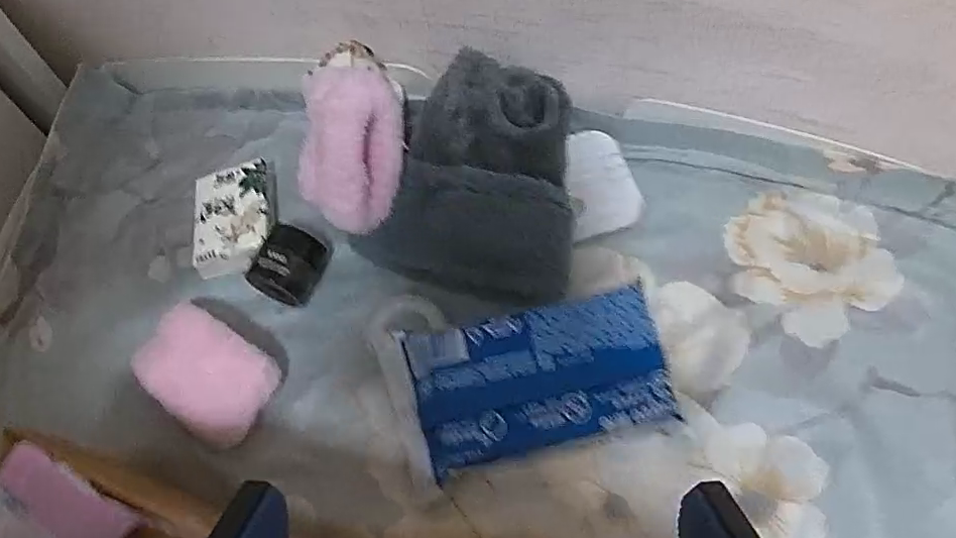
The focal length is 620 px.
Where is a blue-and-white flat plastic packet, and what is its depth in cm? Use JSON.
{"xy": [540, 383], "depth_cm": 27.2}
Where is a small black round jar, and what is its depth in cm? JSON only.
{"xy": [289, 266], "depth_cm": 30.4}
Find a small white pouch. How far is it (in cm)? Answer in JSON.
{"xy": [605, 186], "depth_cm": 32.2}
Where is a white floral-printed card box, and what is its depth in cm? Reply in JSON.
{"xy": [234, 218], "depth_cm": 33.1}
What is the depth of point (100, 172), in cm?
38.7
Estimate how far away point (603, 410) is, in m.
0.27
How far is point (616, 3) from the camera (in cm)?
25.5
